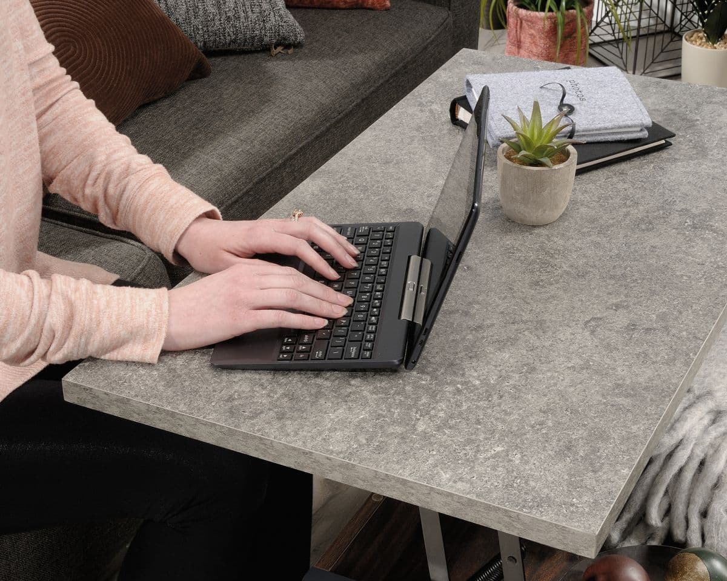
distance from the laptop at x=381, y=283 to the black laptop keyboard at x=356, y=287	0.03 meters.
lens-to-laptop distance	1.29 meters.
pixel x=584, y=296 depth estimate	1.29 meters.
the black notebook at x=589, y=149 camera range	1.50 meters.
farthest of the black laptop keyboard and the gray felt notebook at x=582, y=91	The gray felt notebook.
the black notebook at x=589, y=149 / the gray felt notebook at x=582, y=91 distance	0.11 meters.
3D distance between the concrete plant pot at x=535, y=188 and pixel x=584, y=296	0.14 meters.
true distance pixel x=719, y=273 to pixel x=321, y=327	0.41 meters.
